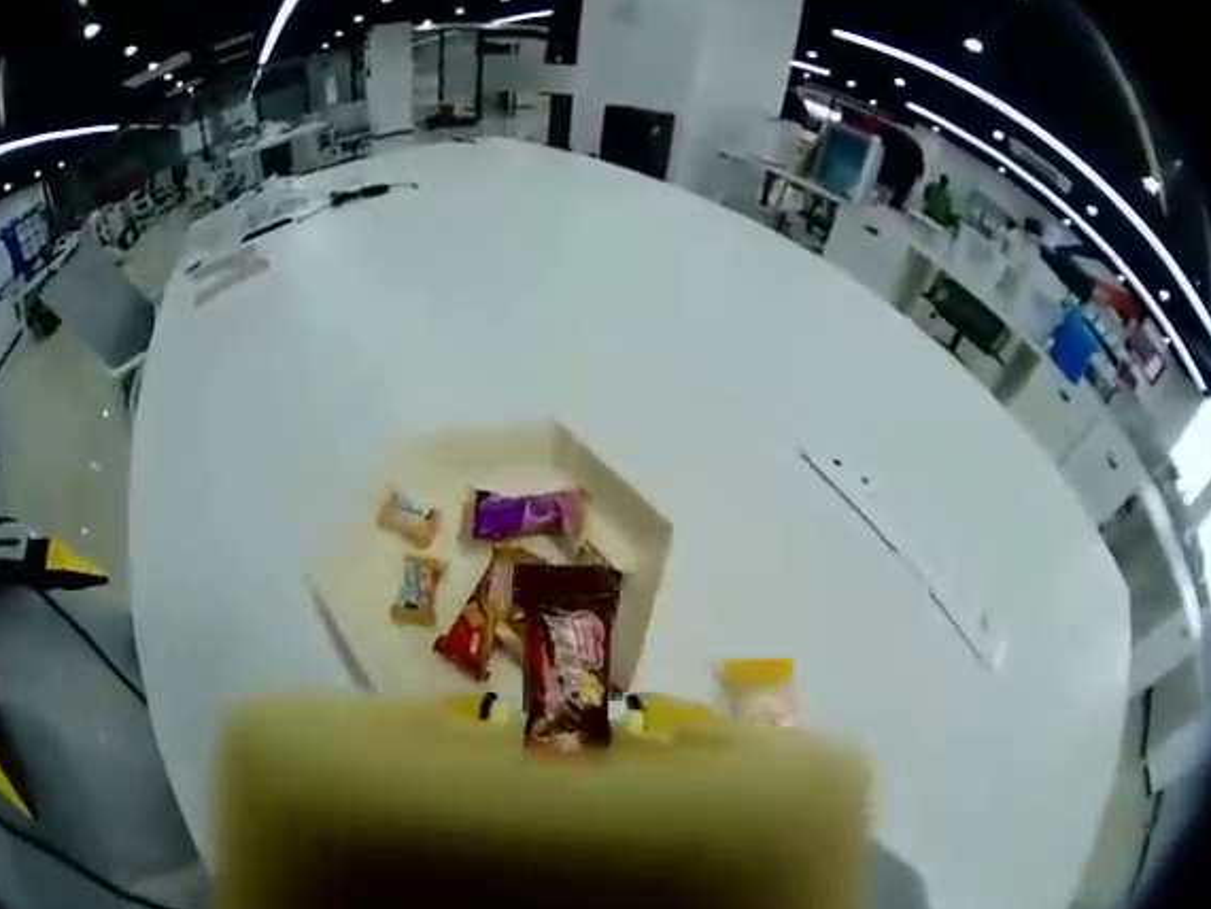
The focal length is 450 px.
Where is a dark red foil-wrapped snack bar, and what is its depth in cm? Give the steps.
Pixel: (568, 604)
Edges: (525, 659), (608, 659)
Apparent size = 608 - 525 = 83 px
True size ≈ 2.7 cm
Distance from the camera = focal length * true size / apparent size = 450 * 2.7 / 83 = 14.6 cm
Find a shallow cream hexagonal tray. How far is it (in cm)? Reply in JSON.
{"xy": [436, 468], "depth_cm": 30.6}
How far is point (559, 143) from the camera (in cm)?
256.6
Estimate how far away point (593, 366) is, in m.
0.411
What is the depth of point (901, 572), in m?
0.300
